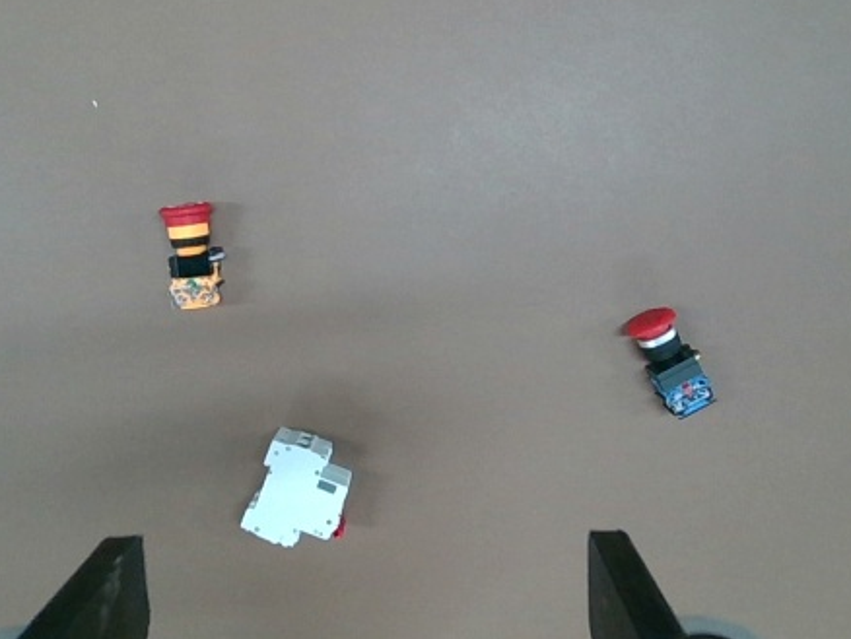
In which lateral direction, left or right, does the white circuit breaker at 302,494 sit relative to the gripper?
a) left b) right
a) left
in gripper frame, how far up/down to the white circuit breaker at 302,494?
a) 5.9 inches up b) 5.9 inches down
b) 5.9 inches down
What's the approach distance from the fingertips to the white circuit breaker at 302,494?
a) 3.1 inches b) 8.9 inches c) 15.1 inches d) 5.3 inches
c) 15.1 inches
